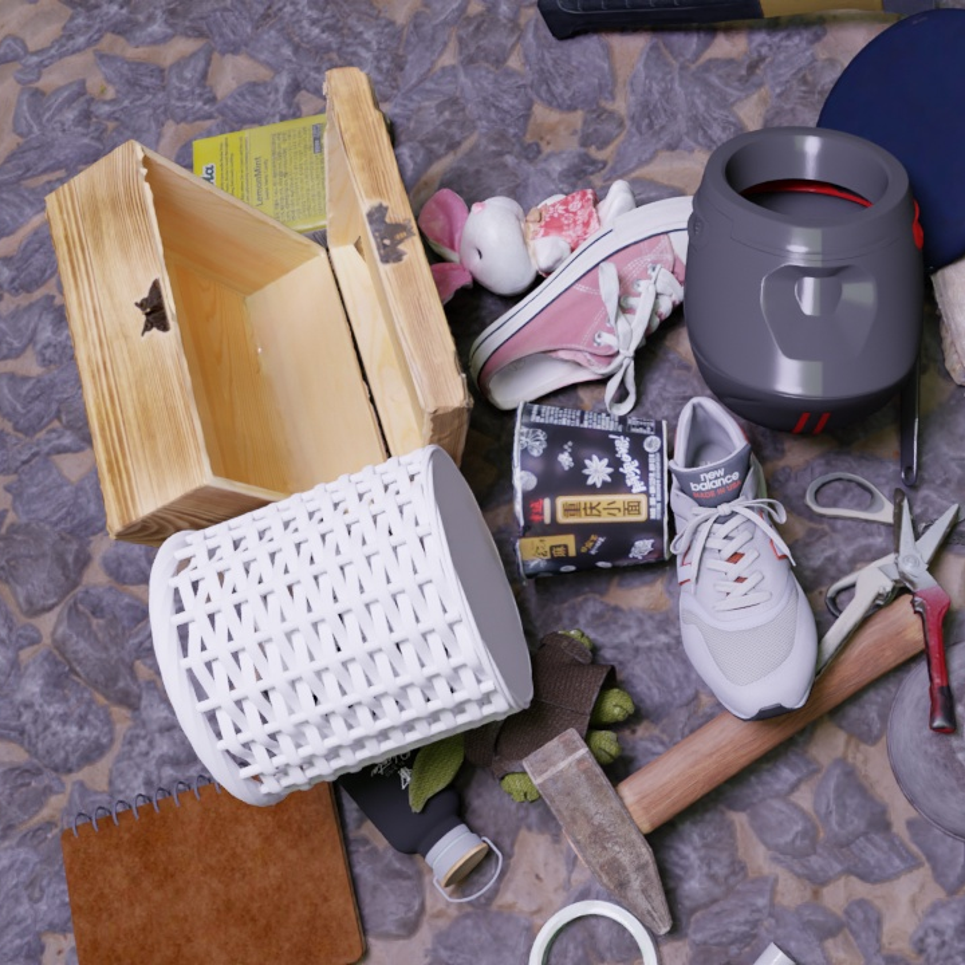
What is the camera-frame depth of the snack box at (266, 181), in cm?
108.3
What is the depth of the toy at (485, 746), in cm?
89.4
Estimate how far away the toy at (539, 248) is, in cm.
100.0
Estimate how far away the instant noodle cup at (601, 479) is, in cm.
90.9
